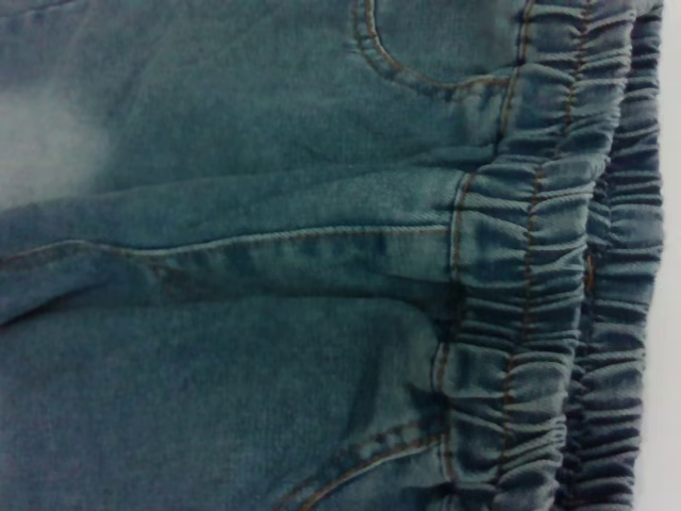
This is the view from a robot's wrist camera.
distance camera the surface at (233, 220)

Seen from the camera, the surface at (233, 220) lies at a depth of 0.26 m.

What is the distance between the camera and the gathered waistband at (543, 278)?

The z-distance from the camera to the gathered waistband at (543, 278) is 0.22 m.

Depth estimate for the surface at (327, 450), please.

The distance between the camera and the surface at (327, 450) comes out to 0.23 m.

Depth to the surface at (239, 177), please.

The surface at (239, 177) appears at a camera distance of 0.27 m.

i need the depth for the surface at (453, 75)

Relative to the camera, the surface at (453, 75) sits at a depth of 0.28 m.

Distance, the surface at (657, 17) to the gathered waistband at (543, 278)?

distance from the surface at (657, 17) to the gathered waistband at (543, 278) is roughly 0.13 m

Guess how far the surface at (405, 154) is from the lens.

Seen from the camera, the surface at (405, 154) lies at a depth of 0.27 m.

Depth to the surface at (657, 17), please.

From the lens, the surface at (657, 17) is about 0.26 m away.

